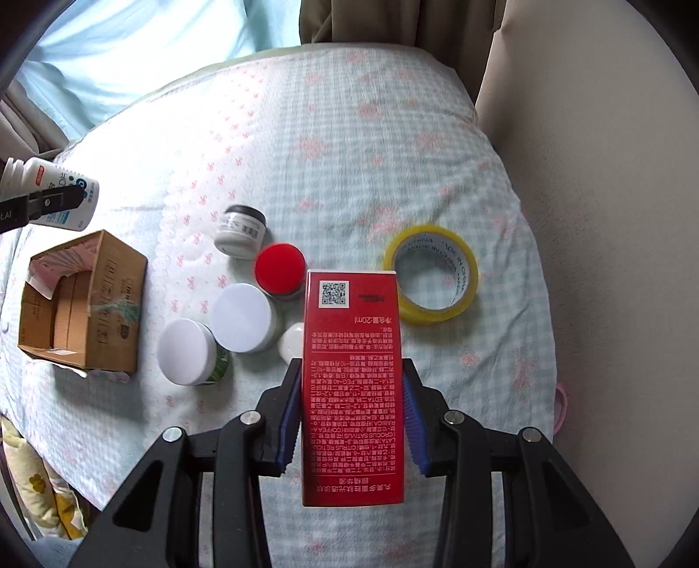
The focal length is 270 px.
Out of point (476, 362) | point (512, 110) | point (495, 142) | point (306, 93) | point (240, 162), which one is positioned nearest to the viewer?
point (476, 362)

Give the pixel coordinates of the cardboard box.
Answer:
[83, 306]

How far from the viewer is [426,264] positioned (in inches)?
11.37

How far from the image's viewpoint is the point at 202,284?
0.30 meters

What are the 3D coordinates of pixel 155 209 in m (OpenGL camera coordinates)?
(-0.308, 0.142, -0.327)

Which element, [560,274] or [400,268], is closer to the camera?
[400,268]

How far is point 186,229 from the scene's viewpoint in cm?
31.7

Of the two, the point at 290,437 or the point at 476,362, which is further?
the point at 476,362

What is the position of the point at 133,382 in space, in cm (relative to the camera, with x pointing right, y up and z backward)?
(-29.8, -11.5, -26.6)

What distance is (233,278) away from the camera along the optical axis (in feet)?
0.98

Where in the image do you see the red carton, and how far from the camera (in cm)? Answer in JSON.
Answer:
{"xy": [352, 385], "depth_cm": 9.5}

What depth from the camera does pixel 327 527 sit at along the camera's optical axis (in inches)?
8.48

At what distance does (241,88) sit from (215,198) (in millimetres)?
292

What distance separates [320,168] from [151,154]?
36.4 cm

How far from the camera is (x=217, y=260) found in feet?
1.00

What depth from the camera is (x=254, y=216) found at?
0.27 m

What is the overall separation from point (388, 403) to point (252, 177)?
0.35 metres

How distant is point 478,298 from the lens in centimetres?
27.5

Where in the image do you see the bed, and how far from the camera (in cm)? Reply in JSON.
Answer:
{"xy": [350, 131], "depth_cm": 33.9}

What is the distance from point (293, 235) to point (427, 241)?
15.3 centimetres
